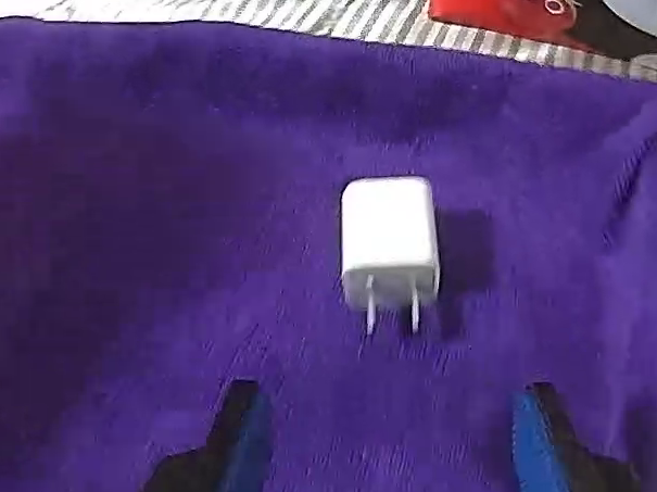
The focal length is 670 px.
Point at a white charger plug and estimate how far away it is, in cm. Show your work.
Position in the image: (389, 241)
Edges: (389, 177), (391, 308)
Size in the image = √((391 − 389)² + (308 − 177)²) = 131 px
Actual size ≈ 3.9 cm
Distance = focal length × actual size ÷ size in the image = 670 × 3.9 ÷ 131 = 19.9 cm
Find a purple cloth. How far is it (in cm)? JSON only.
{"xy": [105, 231], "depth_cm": 22.4}
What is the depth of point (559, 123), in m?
0.214
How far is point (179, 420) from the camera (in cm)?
18.6
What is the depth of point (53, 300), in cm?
21.0
